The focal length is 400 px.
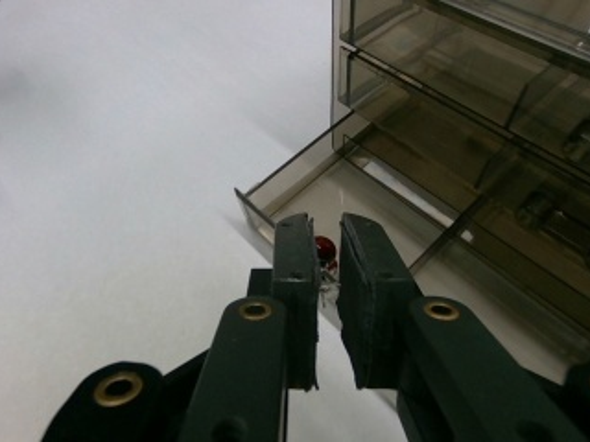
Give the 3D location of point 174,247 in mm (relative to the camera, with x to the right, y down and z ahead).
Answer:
(-62, 14, 206)

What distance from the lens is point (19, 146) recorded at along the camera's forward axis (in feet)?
0.852

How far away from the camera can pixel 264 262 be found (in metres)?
0.197

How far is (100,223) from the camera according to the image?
0.717ft

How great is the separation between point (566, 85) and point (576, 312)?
0.098 metres

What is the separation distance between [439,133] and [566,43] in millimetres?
56

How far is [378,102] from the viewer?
0.582ft

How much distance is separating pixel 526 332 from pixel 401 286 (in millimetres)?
128

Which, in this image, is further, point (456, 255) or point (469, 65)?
point (456, 255)

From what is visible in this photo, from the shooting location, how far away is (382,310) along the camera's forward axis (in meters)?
0.072

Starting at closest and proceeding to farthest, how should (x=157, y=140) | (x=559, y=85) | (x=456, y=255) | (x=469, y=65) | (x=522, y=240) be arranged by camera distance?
(x=559, y=85), (x=469, y=65), (x=522, y=240), (x=456, y=255), (x=157, y=140)

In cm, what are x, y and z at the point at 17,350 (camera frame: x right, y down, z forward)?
(-12.8, 6.0, 18.2)

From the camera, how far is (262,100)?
264mm

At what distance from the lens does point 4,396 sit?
0.171m

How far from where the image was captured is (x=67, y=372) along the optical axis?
0.175 meters

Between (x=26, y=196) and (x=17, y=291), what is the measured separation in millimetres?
65

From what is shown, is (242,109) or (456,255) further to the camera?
(242,109)

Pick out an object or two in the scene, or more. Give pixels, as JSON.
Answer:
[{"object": "small red component", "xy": [325, 247]}]
